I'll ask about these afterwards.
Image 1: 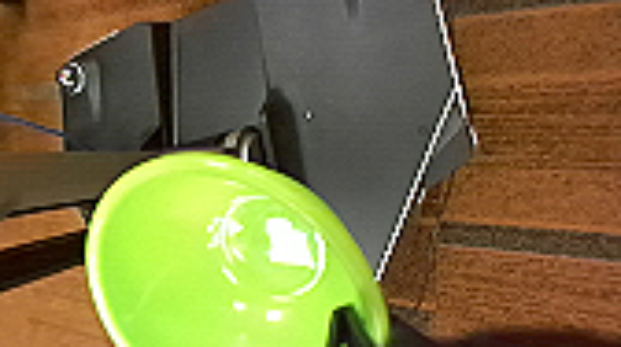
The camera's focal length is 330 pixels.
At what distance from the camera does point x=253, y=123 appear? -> approximately 474 millimetres
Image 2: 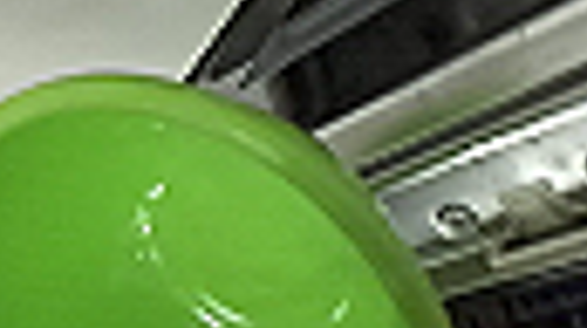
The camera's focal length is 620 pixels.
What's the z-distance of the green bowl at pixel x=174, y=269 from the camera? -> approximately 180 millimetres
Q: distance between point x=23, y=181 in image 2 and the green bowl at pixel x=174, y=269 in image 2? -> approximately 48 millimetres
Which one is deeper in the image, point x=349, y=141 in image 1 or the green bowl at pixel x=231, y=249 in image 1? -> point x=349, y=141 in image 1
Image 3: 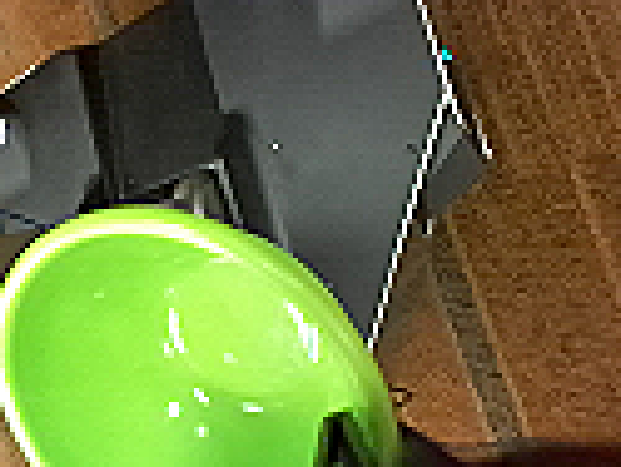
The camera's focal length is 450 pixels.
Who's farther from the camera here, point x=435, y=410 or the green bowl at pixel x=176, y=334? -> point x=435, y=410
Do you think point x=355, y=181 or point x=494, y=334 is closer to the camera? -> point x=355, y=181
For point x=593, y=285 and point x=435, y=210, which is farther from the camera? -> point x=593, y=285
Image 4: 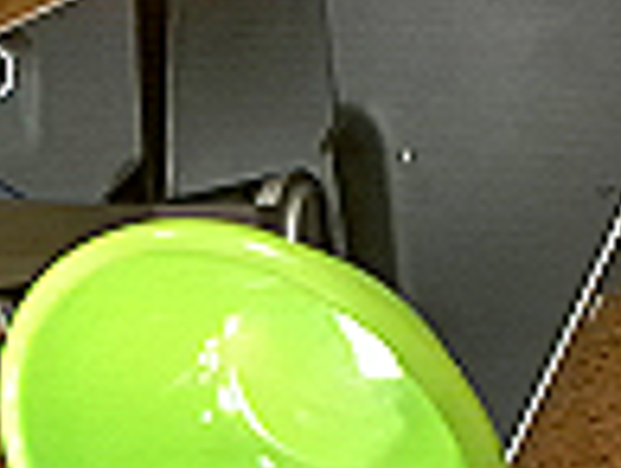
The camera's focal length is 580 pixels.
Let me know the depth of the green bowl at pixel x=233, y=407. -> approximately 169 millimetres
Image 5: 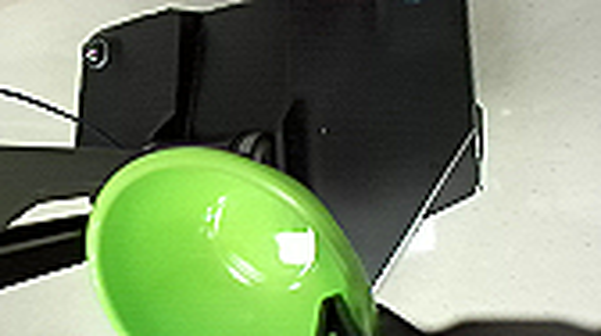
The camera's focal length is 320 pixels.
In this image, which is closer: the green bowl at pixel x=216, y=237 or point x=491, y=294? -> the green bowl at pixel x=216, y=237
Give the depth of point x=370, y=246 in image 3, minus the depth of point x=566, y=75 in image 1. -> -128 millimetres
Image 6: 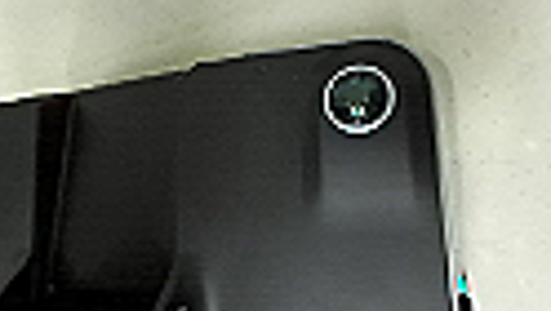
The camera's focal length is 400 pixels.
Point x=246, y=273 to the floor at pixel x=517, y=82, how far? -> approximately 435 millimetres
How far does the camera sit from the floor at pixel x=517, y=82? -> approximately 542 millimetres
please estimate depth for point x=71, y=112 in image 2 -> approximately 139 millimetres
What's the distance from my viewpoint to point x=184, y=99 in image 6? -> approximately 378 millimetres
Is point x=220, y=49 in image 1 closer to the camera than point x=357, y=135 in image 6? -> no
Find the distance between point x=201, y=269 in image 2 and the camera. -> approximately 179 millimetres
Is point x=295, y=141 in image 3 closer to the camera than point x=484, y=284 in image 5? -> yes
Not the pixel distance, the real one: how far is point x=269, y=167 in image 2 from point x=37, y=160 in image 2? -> approximately 67 millimetres
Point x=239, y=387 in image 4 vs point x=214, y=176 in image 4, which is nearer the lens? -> point x=239, y=387 in image 4
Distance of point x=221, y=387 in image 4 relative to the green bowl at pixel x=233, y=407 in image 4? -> approximately 7 millimetres
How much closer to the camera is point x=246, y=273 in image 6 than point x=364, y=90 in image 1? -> 64 millimetres
